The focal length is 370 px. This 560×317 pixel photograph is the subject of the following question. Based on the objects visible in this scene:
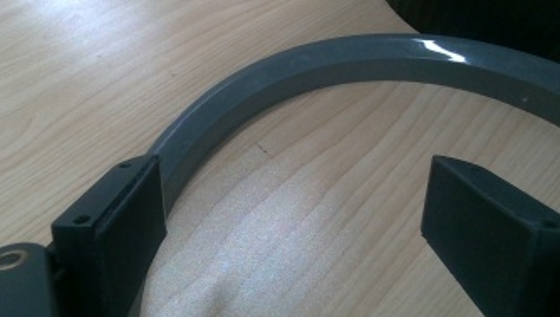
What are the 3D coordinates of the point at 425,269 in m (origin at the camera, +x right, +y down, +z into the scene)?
(0.058, 0.044, 0.148)

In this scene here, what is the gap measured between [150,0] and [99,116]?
10.2 centimetres

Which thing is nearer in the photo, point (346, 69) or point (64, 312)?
point (64, 312)

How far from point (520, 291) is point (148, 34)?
227 millimetres

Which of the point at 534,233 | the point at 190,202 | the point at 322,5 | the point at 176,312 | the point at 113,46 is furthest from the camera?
the point at 322,5

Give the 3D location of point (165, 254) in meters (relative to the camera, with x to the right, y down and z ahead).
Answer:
(-0.048, 0.040, 0.149)

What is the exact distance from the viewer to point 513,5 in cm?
18.1

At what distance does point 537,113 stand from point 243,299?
170 millimetres

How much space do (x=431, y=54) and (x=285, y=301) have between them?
14.4 centimetres

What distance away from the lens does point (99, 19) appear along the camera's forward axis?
23.4 cm

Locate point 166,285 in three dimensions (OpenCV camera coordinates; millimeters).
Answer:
(-45, 51, 142)

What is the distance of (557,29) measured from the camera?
0.591 feet

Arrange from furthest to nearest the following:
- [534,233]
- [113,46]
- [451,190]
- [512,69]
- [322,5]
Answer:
[322,5], [113,46], [512,69], [451,190], [534,233]

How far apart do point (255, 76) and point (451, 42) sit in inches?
4.08

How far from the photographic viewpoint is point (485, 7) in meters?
0.19

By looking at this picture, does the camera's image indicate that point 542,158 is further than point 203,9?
No

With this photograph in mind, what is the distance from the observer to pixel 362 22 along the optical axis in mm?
231

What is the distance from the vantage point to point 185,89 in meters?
0.20

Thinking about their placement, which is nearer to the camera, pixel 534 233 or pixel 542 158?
pixel 534 233

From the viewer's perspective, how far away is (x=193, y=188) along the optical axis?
16.6 cm

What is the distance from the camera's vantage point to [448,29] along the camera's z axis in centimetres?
21.0

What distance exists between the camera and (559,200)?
16.5 centimetres
